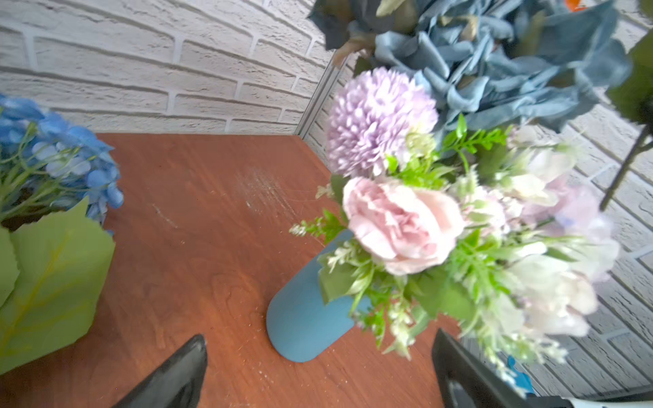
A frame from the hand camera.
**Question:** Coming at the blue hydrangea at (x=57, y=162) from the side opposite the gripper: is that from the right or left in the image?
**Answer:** Left

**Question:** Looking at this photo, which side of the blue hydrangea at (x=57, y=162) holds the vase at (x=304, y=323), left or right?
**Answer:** Right

